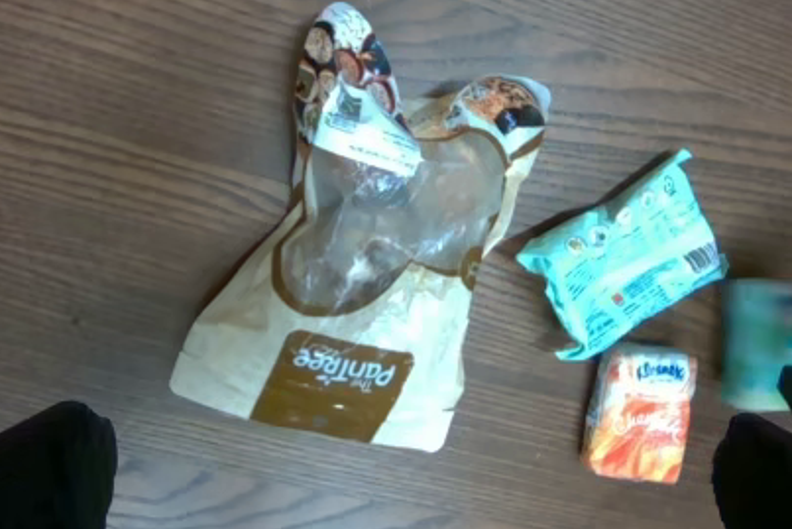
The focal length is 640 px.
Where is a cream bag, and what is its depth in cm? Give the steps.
Location: (325, 339)
Endpoints: (299, 428), (431, 99)
Size in the image = sqrt((431 - 299)**2 + (428 - 99)**2) = 354 px
Real size ~ 18.6 cm
Depth = focal length * real size / size in the image = 640 * 18.6 / 354 = 33.6 cm
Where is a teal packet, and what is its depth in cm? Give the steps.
Location: (627, 256)
Endpoints: (594, 206), (658, 311)
Size in the image = sqrt((658 - 594)**2 + (311 - 206)**2) = 123 px
Real size ~ 6.9 cm
Depth = focal length * real size / size in the image = 640 * 6.9 / 123 = 35.9 cm
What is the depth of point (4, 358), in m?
0.324
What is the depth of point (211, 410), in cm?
34.4
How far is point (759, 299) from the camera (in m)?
0.365
